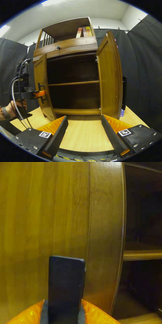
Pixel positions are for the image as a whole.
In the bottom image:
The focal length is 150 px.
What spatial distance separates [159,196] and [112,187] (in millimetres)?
461

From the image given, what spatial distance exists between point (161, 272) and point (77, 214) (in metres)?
0.472

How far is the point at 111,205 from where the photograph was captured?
148 millimetres

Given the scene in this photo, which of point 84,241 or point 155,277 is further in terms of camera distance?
point 155,277

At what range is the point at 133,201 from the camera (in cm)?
64.9

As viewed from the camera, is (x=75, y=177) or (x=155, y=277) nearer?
(x=75, y=177)

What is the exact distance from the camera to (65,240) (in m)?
0.170

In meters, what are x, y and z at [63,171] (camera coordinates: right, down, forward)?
(-0.019, -0.100, 0.162)

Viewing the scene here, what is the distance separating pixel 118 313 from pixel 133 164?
1.767 feet

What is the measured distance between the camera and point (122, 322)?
1.389ft

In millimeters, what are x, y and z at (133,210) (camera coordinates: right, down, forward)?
(252, -167, 655)

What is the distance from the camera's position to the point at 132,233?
0.669m

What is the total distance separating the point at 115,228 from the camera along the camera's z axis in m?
0.150

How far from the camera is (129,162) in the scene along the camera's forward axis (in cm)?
27.0

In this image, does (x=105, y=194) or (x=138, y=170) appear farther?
(x=138, y=170)

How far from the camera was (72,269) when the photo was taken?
0.129 metres

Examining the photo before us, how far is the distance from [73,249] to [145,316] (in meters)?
0.479
